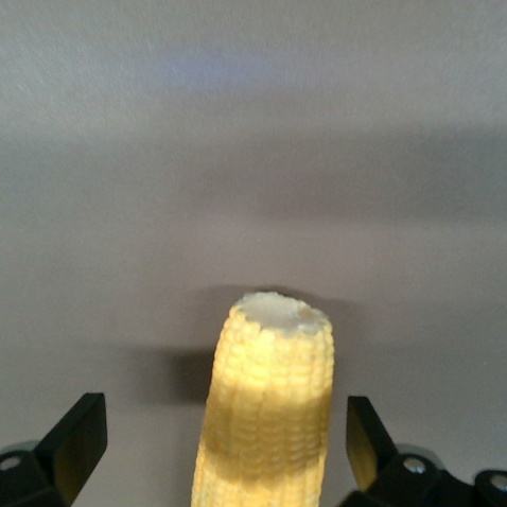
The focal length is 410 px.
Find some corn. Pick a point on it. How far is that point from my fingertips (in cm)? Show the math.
Where the fingertips would meet: pixel (230, 405), depth ≈ 16.4 cm
Corn: pixel (262, 448), depth ≈ 13.4 cm
Ahead = object depth - fingertip depth = 13.4 - 16.4 = -3.0 cm
Right of the fingertips ≈ 1.3 cm
Down from the fingertips ≈ 0.3 cm
Total distance = √(ahead² + right² + down²) = √((-3.0)² + 1.3² + 0.3²) = 3.3 cm
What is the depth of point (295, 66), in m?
0.13
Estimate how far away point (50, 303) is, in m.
0.17
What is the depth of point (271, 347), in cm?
12.6
